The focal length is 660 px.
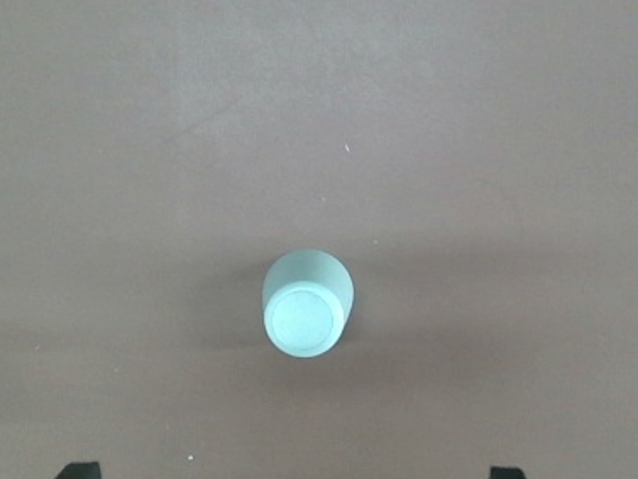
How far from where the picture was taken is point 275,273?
517 mm

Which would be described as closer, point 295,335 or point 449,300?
point 295,335

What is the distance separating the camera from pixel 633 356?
54.8 cm

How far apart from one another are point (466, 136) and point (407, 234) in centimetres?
9.2

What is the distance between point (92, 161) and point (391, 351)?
291 millimetres

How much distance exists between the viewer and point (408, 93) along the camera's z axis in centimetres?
51.9

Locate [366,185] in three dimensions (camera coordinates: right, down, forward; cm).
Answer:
(3.9, -4.4, 53.1)

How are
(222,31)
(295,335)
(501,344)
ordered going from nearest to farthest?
(295,335) → (222,31) → (501,344)

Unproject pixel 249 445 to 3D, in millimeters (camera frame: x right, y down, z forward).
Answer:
(-60, 179, 569)

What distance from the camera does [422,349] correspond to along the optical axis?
552 millimetres

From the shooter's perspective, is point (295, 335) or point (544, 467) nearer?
point (295, 335)

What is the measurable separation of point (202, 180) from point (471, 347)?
0.866ft

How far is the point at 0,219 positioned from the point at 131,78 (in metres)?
0.16

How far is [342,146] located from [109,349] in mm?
260

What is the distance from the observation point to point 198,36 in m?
0.52

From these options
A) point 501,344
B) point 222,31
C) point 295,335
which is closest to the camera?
point 295,335

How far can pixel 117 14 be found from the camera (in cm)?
51.5

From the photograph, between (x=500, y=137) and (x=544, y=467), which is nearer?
(x=500, y=137)

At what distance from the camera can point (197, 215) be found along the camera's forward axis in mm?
539

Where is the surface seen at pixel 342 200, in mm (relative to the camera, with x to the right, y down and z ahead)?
(20, -32, 534)

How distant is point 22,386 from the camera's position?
0.56 m

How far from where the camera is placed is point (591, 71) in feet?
1.68

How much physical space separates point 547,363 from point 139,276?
35.1 centimetres
